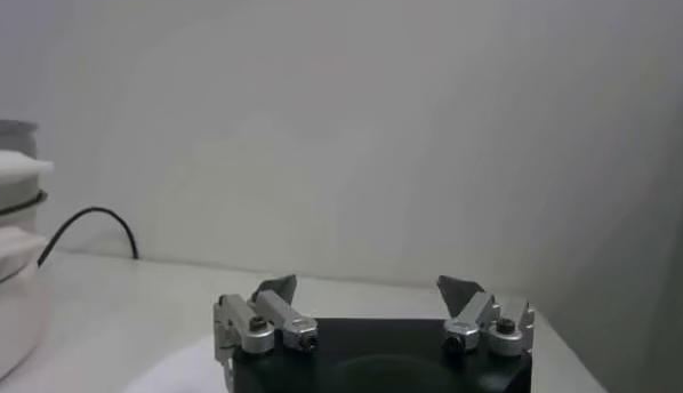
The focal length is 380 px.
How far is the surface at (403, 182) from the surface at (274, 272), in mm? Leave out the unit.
256
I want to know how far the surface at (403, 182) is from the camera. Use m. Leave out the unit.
0.56
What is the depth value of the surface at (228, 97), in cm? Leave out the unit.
57
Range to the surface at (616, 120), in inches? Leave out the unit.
20
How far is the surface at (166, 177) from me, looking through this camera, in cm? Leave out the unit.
61
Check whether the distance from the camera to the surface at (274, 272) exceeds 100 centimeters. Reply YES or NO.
NO.
